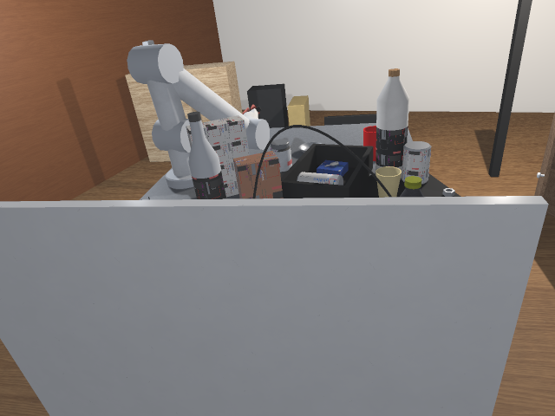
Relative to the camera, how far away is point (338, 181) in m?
1.048

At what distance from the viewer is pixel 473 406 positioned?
61.8cm

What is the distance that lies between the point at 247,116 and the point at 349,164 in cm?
42.3

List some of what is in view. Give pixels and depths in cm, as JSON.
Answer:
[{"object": "bottle", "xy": [392, 122], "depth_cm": 107.2}, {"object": "cup", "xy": [388, 181], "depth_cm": 101.3}, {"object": "box", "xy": [334, 169], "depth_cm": 119.3}]

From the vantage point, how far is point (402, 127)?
3.551 ft

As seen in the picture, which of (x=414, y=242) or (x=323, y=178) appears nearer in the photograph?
(x=414, y=242)

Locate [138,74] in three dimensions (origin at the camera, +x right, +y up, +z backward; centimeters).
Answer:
(-40.0, 38.3, -110.4)

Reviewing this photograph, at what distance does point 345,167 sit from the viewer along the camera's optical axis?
121.7 cm

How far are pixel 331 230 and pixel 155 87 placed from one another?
83.9cm

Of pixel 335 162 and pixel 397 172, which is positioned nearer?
pixel 397 172

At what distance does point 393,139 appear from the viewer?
1.094 meters

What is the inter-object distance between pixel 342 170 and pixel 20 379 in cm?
153.2

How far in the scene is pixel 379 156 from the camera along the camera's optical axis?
1.144m

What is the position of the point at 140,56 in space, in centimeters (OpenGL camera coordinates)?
(-38.5, 42.4, -107.7)

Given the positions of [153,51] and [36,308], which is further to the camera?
[153,51]

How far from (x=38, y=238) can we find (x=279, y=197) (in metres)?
0.556

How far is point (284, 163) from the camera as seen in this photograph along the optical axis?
3.789 feet

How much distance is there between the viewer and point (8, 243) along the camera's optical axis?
0.621 m
